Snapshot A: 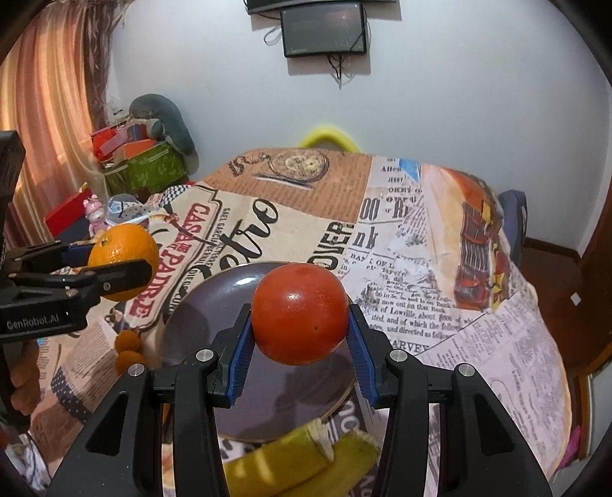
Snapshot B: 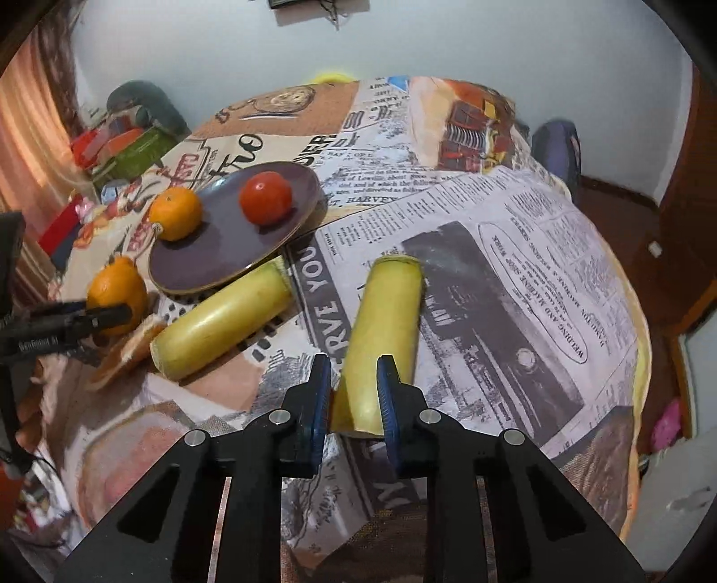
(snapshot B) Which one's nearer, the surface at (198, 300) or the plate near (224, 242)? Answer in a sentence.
Between the surface at (198, 300) and the plate near (224, 242), the one closer to the camera is the surface at (198, 300).
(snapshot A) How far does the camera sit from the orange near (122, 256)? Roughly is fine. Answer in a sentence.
From where the picture was taken, the orange near (122, 256) is about 0.13 metres away.
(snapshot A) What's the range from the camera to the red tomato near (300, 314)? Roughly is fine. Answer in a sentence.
The red tomato near (300, 314) appears at a camera distance of 0.09 metres.
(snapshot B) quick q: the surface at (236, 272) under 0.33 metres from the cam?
yes
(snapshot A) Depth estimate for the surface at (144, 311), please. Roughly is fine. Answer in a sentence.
Relative to the camera, the surface at (144, 311) sits at a depth of 0.25 metres.
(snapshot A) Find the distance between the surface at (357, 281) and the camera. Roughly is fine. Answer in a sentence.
Seen from the camera, the surface at (357, 281) lies at a depth of 0.28 metres.
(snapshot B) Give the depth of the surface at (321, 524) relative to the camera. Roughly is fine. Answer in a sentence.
In camera coordinates, the surface at (321, 524) has a depth of 0.11 metres.
